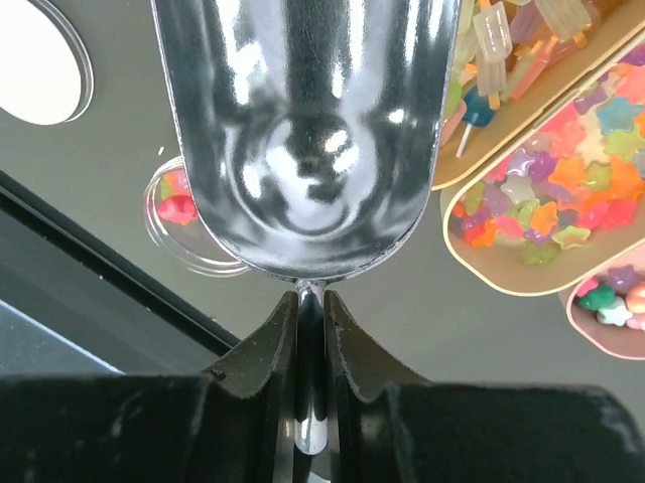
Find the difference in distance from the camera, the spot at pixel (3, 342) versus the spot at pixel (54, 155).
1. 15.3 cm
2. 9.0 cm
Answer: 1.
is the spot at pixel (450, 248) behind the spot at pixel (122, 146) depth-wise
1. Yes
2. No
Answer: 2.
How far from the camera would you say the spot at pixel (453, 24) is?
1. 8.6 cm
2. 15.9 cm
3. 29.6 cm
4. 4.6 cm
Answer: 1.
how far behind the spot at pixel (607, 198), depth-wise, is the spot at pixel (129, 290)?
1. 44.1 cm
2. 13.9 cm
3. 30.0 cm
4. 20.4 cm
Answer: 2.
